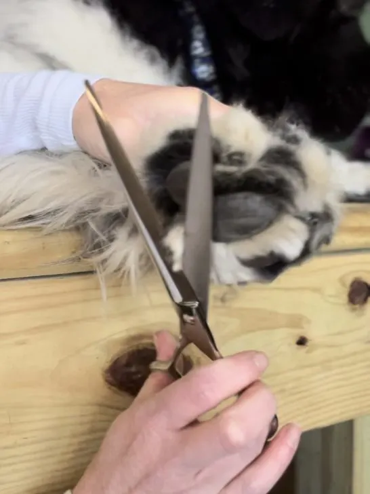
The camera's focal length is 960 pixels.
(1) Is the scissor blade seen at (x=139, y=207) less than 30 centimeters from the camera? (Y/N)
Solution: N
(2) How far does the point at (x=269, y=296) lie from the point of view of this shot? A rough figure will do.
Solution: Approximately 63 centimeters
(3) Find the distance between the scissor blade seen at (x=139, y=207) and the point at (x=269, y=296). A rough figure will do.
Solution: Approximately 18 centimeters
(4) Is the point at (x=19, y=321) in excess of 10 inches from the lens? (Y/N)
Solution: Y
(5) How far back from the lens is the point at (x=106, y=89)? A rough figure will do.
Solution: Approximately 57 centimeters
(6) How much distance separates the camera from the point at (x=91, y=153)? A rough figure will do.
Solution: Approximately 56 centimeters
